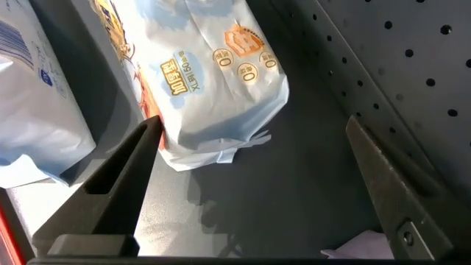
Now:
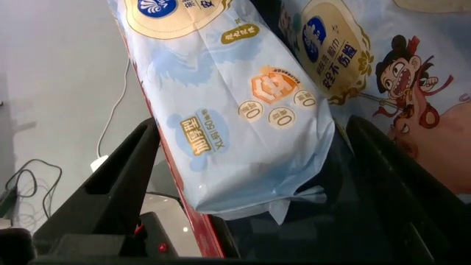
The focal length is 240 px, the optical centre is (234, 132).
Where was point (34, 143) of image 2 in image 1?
out of view
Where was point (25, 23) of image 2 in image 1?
out of view
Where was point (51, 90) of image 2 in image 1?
out of view
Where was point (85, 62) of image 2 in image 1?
out of view
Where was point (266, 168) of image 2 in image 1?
moved
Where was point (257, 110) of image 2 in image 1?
moved
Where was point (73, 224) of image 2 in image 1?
on the gripper
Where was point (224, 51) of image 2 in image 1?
moved
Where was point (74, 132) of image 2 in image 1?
out of view
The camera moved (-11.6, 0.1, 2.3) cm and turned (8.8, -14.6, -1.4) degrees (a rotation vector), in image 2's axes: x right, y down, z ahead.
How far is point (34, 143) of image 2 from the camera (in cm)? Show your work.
In image 1: out of view, so can't triangulate
Depth by eye ≈ 126.4 cm
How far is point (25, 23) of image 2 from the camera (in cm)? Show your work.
In image 1: out of view, so can't triangulate
Depth by eye ≈ 157.4 cm
